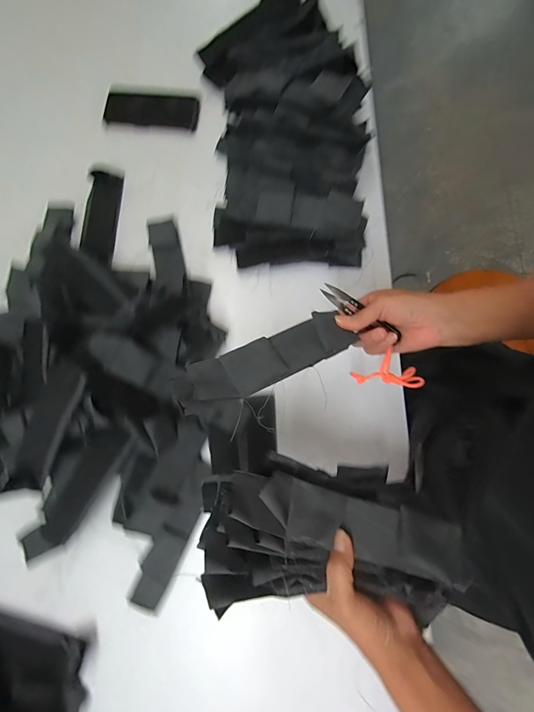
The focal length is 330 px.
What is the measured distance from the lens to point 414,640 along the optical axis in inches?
10.49

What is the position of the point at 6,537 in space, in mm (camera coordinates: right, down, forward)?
(-376, 261, 472)

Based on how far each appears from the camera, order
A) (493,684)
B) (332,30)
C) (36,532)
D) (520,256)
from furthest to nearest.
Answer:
(520,256)
(332,30)
(493,684)
(36,532)

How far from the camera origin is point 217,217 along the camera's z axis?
543mm

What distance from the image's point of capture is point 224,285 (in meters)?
0.518

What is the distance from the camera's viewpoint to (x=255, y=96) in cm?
51.2

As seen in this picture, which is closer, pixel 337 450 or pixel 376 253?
pixel 337 450

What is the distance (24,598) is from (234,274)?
21.36 inches

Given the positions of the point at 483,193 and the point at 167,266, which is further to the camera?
the point at 483,193

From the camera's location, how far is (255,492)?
0.275 meters

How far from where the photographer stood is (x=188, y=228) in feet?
1.784

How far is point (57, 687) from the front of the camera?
41.2cm

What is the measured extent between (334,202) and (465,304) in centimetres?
24.0

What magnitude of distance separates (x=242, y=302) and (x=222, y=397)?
25.6cm

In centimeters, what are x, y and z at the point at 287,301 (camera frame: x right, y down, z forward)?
(3.1, -8.5, 51.1)

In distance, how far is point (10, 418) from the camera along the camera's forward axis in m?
0.458

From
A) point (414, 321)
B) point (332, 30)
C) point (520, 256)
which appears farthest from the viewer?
point (520, 256)

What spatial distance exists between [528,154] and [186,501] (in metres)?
1.923

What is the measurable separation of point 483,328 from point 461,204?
1.334 m

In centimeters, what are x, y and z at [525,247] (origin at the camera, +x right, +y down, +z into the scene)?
(104.7, -44.0, 132.4)

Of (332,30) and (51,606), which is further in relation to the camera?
(332,30)

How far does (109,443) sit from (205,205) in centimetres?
40.5

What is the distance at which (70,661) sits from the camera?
41.4 centimetres
